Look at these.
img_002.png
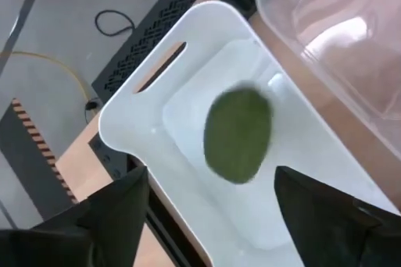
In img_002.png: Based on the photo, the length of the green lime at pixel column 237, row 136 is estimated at 9.2 cm.
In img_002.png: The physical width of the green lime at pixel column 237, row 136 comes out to 6.2 cm.
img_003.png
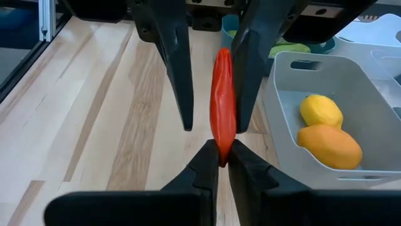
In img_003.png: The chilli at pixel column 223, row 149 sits 9.6 cm from the camera.
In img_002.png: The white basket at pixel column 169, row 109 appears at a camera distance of 26.2 cm.
